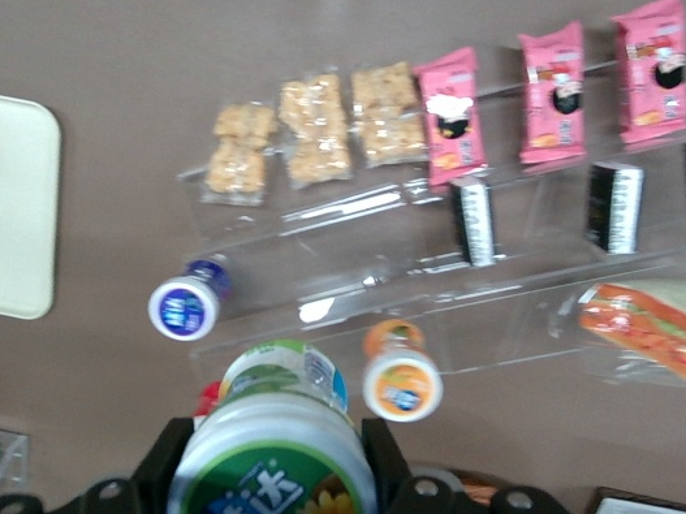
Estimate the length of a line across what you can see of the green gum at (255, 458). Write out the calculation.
Real size ~ 4.7 cm
Edge pixels: (181, 458), (366, 458)
Size in the image = 366 - 181 = 185 px
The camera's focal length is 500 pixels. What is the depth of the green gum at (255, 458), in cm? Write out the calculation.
Depth = focal length * real size / size in the image = 500 * 4.7 / 185 = 12.7 cm
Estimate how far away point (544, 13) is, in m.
0.513
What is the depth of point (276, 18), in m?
0.531
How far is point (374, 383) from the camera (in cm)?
37.7
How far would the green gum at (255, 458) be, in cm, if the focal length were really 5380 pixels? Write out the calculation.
Depth = focal length * real size / size in the image = 5380 * 4.7 / 185 = 136.7 cm
